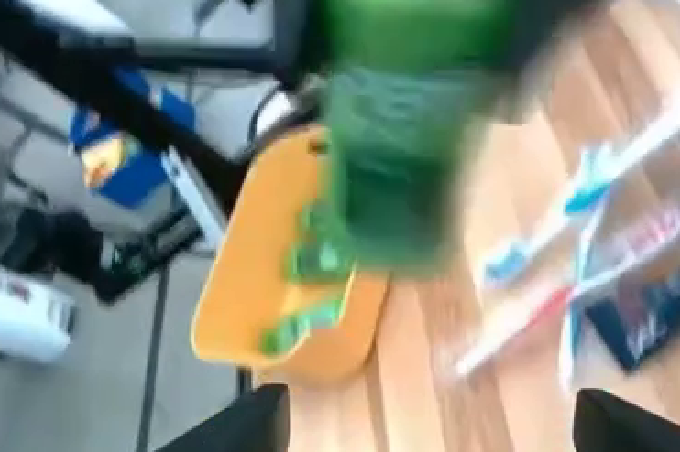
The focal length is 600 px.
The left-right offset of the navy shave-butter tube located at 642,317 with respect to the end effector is 13.2 cm right.
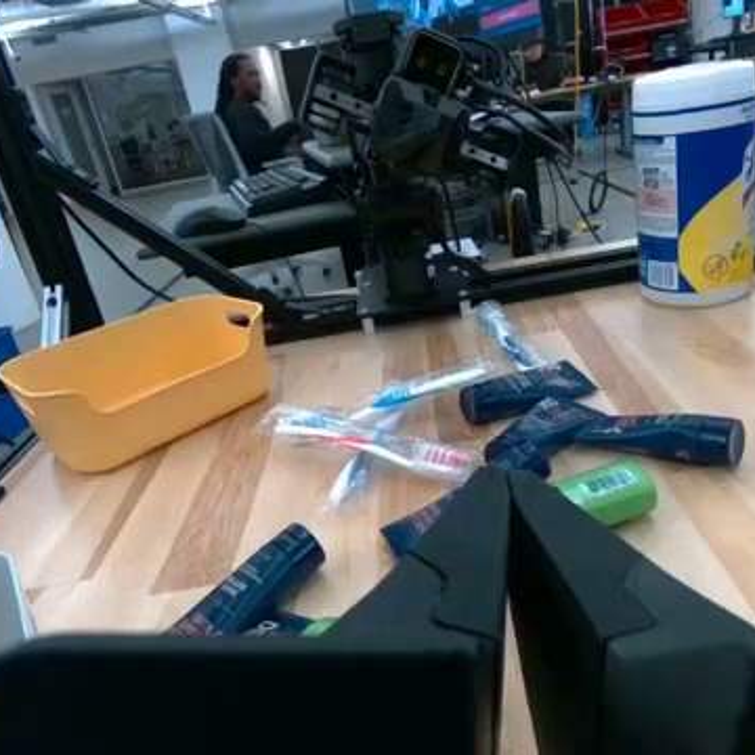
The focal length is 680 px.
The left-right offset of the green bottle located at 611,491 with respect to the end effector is 8.0 cm right.
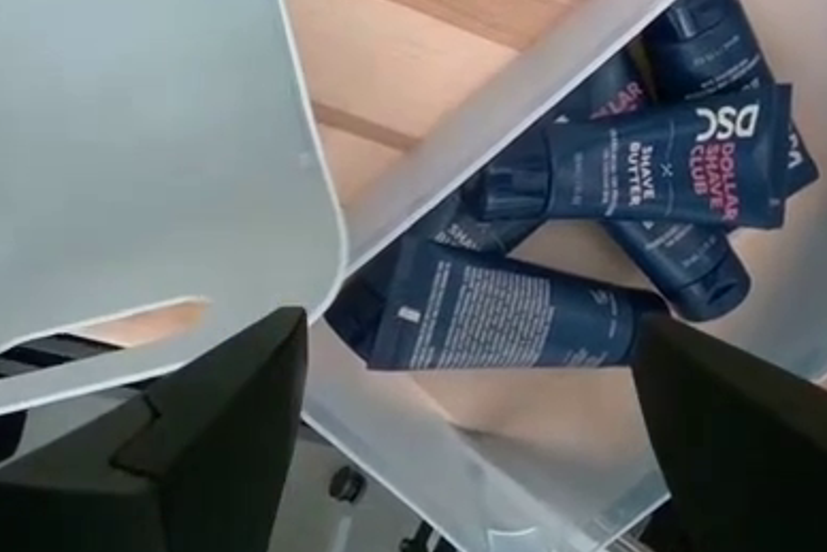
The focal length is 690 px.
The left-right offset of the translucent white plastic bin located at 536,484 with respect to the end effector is 3.8 cm right.
